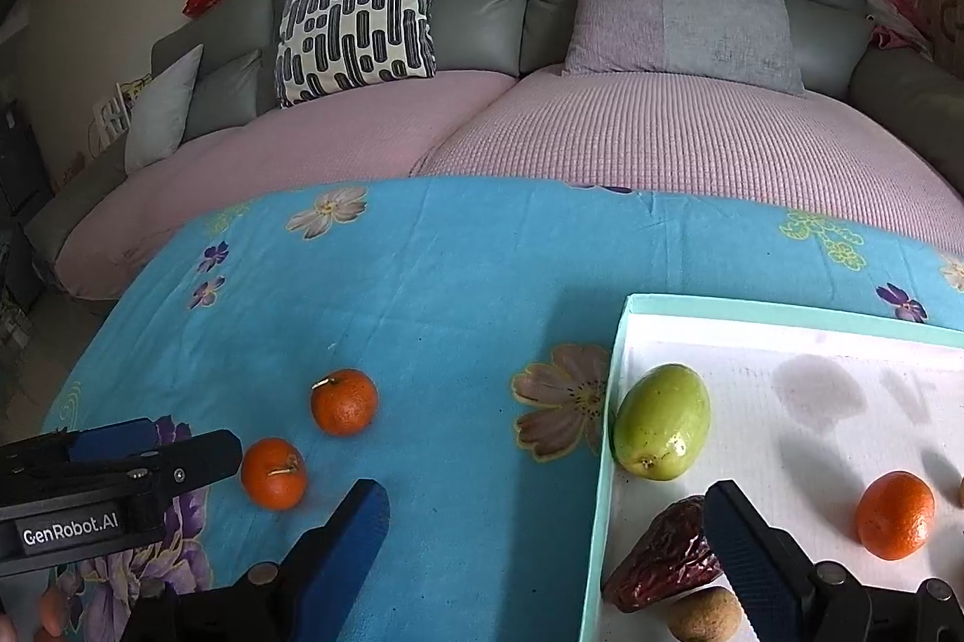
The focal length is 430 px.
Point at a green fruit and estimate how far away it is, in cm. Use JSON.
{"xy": [663, 418], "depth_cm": 15.9}
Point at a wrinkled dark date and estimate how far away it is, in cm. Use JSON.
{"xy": [671, 561], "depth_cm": 13.6}
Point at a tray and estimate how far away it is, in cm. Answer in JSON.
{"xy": [823, 399], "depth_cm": 19.4}
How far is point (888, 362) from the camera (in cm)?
20.3
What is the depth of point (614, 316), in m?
0.245
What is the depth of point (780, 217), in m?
0.297
